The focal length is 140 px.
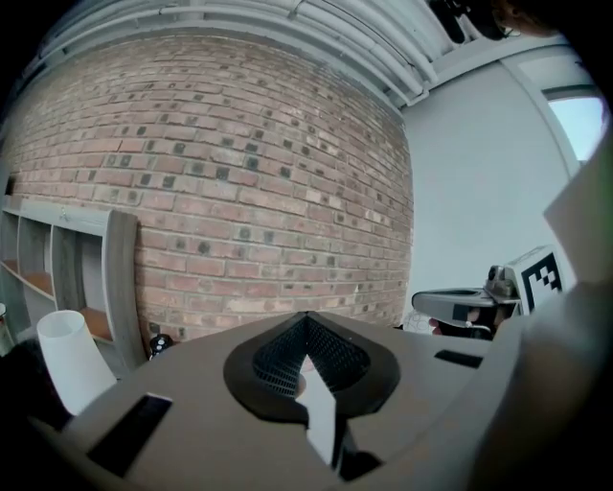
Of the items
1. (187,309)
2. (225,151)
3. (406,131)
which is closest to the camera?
(187,309)

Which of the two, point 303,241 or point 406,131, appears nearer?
point 303,241

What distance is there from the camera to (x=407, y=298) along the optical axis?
33.64 inches

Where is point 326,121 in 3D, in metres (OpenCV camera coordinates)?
(0.101, -0.558, 0.548)

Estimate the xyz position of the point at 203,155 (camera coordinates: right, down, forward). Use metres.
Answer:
(-0.312, -0.270, 0.357)

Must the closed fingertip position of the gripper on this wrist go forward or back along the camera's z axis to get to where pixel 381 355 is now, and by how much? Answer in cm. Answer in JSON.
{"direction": "back", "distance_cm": 6.4}

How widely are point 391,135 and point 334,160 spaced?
0.66 m

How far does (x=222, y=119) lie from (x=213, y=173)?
21.2cm

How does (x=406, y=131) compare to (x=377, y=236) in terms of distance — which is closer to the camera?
(x=377, y=236)

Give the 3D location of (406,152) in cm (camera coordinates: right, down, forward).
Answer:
(79.2, -69.3, 87.5)

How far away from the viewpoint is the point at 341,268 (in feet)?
1.93

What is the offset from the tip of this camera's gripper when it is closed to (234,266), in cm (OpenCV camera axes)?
(-22.0, 1.8, 30.3)

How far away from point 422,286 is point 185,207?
4.173 feet

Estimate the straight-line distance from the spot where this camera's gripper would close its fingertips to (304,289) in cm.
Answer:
42.2

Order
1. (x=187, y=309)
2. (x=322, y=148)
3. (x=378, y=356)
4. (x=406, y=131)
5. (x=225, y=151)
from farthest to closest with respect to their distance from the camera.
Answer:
(x=406, y=131)
(x=322, y=148)
(x=225, y=151)
(x=187, y=309)
(x=378, y=356)

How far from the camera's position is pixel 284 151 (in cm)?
47.1

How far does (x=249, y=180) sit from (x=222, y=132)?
200 millimetres

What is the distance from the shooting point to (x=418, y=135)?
82.5 centimetres

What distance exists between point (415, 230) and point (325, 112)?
924 millimetres

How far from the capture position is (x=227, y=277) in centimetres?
40.4

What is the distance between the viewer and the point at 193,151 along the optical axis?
13.44 inches

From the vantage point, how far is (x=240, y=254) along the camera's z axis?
0.42 meters

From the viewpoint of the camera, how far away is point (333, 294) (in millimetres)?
575

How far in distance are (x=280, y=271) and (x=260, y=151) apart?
0.42 meters

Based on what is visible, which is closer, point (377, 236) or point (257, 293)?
point (257, 293)

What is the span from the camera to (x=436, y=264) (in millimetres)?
724

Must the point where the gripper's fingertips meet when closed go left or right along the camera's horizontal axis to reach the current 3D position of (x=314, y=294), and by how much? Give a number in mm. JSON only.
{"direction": "right", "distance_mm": 32}
